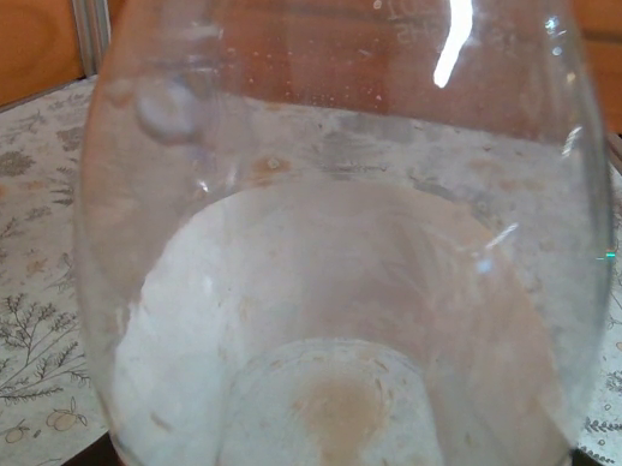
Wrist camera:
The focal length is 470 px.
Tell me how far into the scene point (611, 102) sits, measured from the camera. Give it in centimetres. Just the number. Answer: 61.3
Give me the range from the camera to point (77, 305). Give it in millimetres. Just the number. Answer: 285
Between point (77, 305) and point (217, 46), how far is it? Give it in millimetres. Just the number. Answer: 175
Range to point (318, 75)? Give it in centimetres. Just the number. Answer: 27.8
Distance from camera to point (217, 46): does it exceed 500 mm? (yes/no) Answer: No.
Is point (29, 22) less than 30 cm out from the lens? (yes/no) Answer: No.
